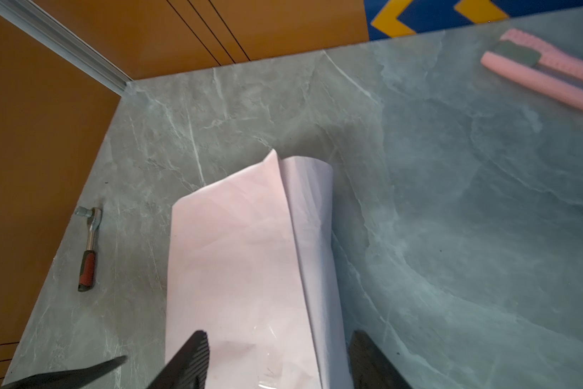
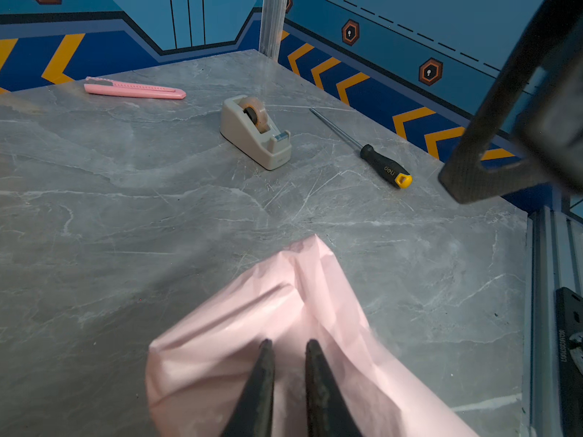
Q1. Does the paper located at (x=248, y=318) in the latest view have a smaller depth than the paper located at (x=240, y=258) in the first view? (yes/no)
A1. yes

